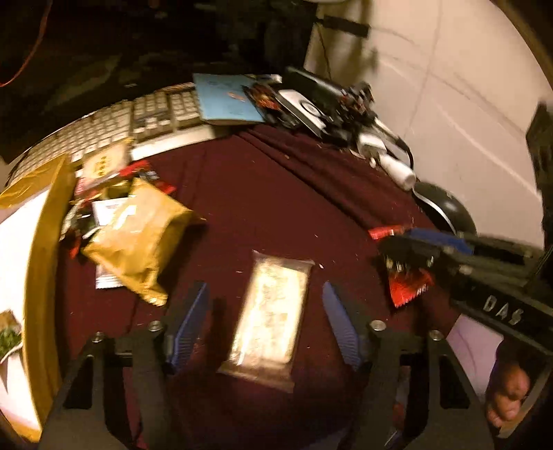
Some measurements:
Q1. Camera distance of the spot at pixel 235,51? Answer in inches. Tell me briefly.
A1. About 12 inches from the camera.

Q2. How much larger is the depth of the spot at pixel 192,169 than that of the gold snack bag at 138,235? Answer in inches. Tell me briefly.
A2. 4 inches more distance.

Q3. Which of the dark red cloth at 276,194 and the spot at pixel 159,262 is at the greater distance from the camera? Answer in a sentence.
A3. That's the dark red cloth at 276,194.

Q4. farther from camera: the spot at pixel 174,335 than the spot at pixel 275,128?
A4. No.

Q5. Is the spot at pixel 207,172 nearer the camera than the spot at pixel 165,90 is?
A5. Yes.

